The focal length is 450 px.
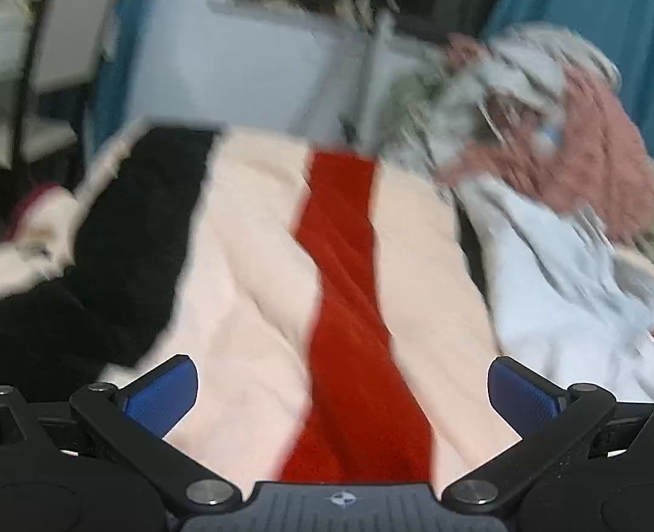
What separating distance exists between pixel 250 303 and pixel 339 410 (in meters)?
0.10

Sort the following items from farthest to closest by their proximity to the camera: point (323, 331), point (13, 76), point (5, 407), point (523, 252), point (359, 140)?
point (359, 140) > point (13, 76) > point (523, 252) > point (323, 331) > point (5, 407)

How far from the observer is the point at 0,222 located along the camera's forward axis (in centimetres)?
139.7

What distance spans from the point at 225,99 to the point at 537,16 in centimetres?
124.8

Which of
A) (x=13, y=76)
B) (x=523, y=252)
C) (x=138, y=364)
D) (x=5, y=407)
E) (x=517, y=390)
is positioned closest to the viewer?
(x=5, y=407)

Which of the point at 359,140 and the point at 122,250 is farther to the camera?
the point at 359,140

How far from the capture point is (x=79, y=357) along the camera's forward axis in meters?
0.21

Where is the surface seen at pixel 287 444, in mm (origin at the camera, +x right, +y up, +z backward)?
(-20, -88, -212)

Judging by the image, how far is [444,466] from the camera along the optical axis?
23.0 centimetres

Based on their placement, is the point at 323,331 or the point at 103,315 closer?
the point at 103,315

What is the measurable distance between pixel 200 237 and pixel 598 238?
0.45 meters

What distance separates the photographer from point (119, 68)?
1.58m

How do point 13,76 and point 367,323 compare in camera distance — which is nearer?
point 367,323

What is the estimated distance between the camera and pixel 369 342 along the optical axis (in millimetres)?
298

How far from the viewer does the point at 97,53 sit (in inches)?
45.12

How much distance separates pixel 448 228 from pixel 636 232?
3.128 feet

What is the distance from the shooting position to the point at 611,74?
110.9 centimetres

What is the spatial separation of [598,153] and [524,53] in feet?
1.22

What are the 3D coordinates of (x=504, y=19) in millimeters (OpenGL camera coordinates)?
(630, 882, -1358)

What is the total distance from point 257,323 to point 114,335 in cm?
9.3

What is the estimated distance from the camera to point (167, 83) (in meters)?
1.67

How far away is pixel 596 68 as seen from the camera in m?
1.10

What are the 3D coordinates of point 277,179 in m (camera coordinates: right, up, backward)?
(-0.054, 0.092, -0.478)
